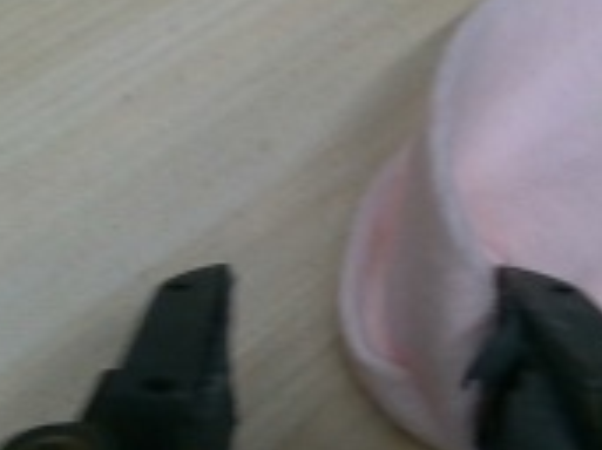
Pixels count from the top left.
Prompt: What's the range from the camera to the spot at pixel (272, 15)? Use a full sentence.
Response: Along the camera's viewing axis, the spot at pixel (272, 15) is 14.3 cm out.

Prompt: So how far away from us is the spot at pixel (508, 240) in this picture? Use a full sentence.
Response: The spot at pixel (508, 240) is at a depth of 11.3 cm.

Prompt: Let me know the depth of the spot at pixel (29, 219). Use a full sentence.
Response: From the viewpoint of this photo, the spot at pixel (29, 219) is 12.3 cm away.

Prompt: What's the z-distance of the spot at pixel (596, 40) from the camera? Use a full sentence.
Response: The distance from the camera to the spot at pixel (596, 40) is 13.5 cm.

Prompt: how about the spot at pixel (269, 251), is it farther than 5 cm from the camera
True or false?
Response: true

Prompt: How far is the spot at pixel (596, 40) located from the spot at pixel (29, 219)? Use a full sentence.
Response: The distance of the spot at pixel (596, 40) from the spot at pixel (29, 219) is about 10.0 cm.

